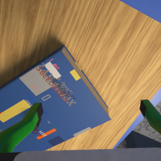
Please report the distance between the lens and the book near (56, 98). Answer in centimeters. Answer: 24.4
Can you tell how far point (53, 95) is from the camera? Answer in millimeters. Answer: 242
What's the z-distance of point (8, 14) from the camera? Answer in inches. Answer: 8.7
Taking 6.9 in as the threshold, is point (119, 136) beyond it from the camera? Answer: Yes
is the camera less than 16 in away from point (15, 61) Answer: Yes
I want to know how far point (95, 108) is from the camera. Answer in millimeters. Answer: 251
